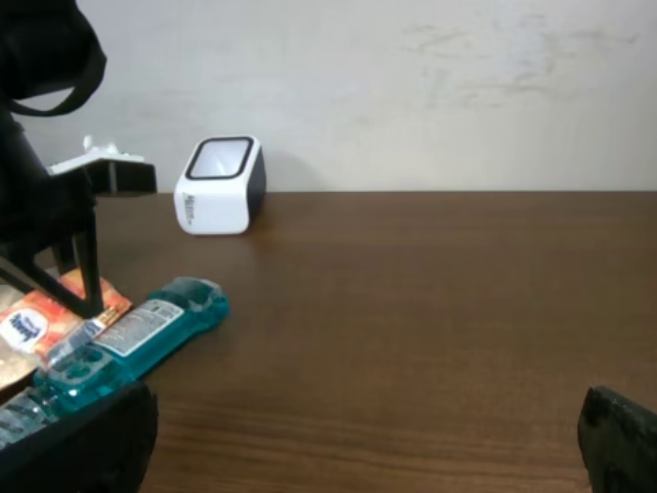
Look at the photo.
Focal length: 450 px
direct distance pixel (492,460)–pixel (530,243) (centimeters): 27.7
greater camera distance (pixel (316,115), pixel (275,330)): pixel (316,115)
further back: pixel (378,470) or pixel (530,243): pixel (530,243)
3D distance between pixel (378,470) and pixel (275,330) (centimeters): 15.7
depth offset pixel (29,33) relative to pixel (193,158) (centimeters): -28.3
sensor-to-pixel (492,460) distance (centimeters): 25.8
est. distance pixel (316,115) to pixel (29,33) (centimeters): 35.2
